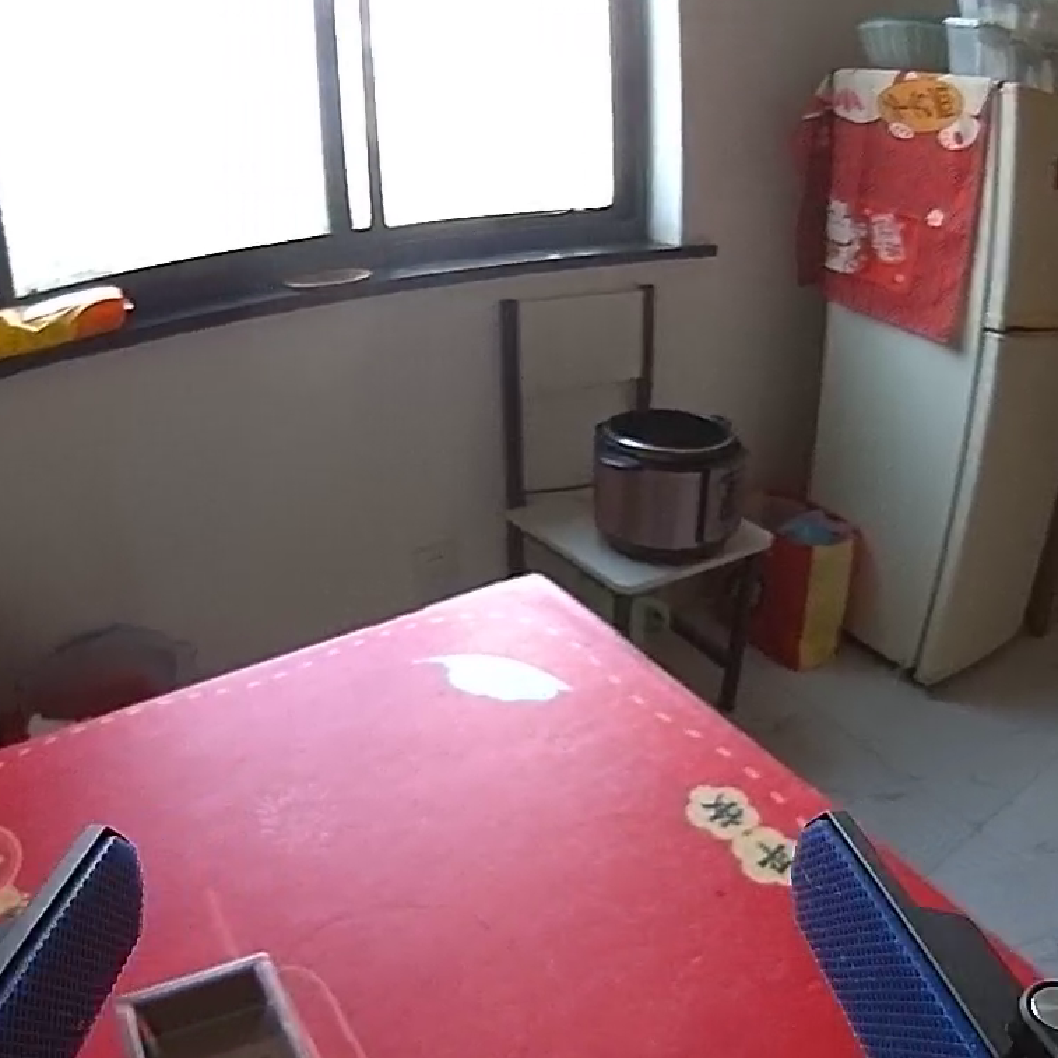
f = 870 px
The physical width of the rice cooker near (671,468) comes out to 0.26 m.
The camera is separated from the rice cooker near (671,468) by 1.40 m.
Seen from the camera, the fridge near (935,443) lies at a depth of 1.59 m.
